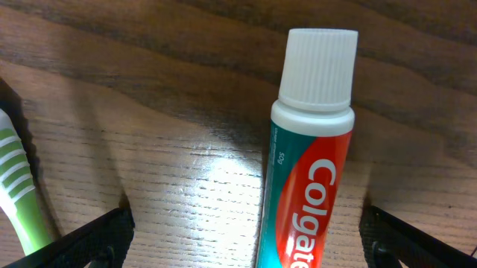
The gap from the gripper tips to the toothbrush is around 8 cm.
